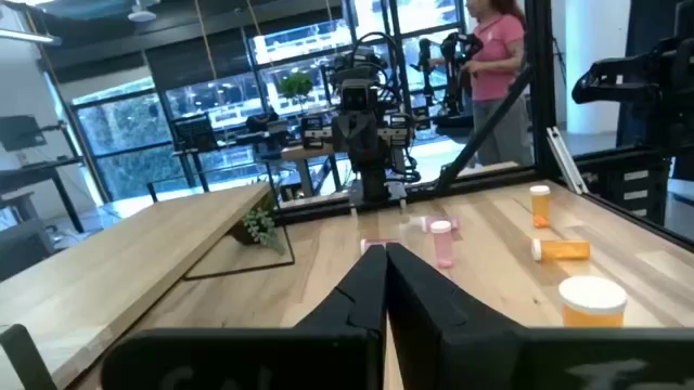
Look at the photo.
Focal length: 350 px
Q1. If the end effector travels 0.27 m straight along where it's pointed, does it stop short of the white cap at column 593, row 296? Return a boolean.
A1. False

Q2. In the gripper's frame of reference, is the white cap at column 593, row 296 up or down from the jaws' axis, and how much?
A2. Down: 0.110 m.

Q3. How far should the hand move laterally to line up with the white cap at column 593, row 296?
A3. Right: 0.180 m.

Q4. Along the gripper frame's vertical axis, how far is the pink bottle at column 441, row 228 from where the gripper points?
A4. Down: 0.141 m.

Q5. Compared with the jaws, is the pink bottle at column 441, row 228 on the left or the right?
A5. Right.

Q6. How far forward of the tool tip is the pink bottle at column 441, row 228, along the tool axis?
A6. About 0.328 m.

